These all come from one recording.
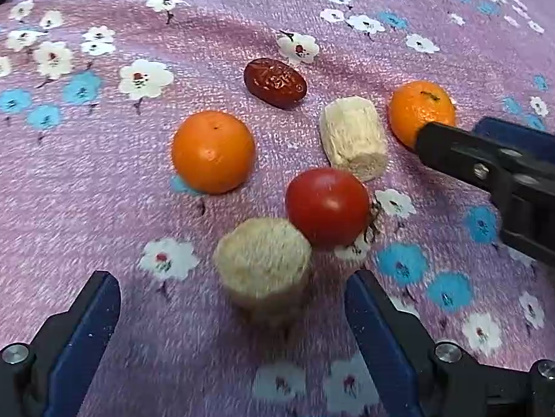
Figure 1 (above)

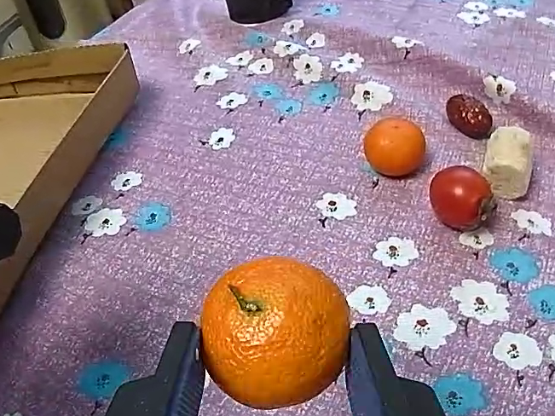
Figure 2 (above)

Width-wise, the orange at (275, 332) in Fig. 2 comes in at 33 mm.
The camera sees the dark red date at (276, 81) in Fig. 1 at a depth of 177 mm.
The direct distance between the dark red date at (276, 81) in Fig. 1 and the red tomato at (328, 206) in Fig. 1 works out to 73 mm.
